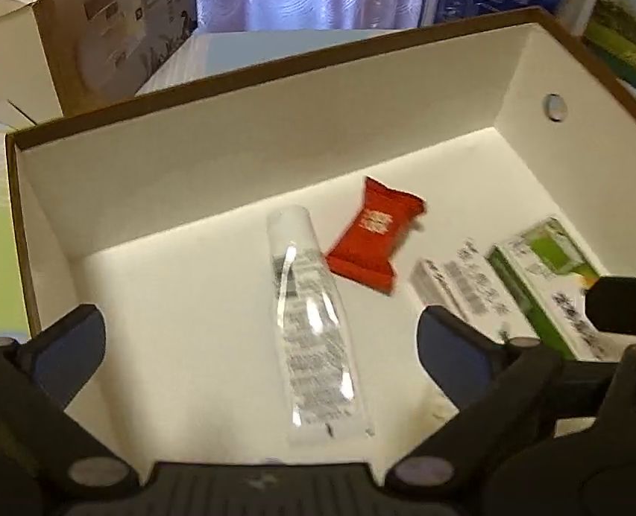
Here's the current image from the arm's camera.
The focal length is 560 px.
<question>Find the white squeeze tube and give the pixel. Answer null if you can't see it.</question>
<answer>(315, 338)</answer>
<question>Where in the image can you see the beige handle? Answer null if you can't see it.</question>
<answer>null</answer>
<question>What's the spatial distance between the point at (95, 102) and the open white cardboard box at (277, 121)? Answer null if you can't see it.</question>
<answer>Somewhere around 15.2 centimeters.</answer>
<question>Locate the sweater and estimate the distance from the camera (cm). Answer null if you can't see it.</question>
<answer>null</answer>
